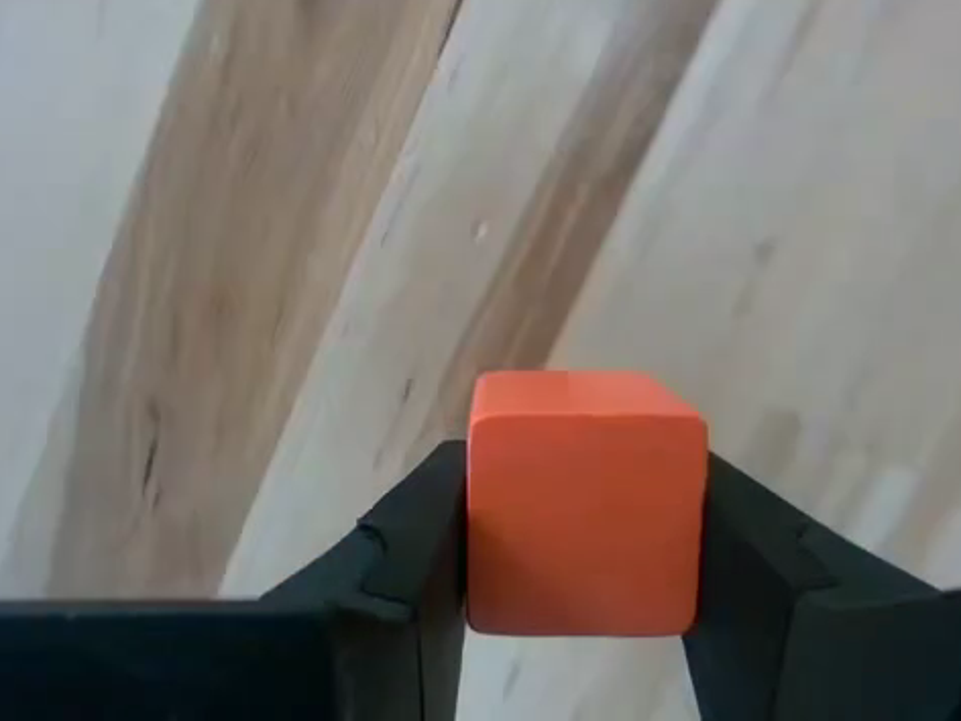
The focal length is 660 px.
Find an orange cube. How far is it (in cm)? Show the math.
Location: (579, 495)
Edges: (467, 504), (703, 504)
Apparent size = 703 − 467 = 236 px
Real size ≈ 3.0 cm
Distance from the camera = focal length × real size / apparent size = 660 × 3.0 / 236 = 8.4 cm
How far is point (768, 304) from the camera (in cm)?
13.8
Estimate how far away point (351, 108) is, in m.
0.13
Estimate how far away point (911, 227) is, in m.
0.14
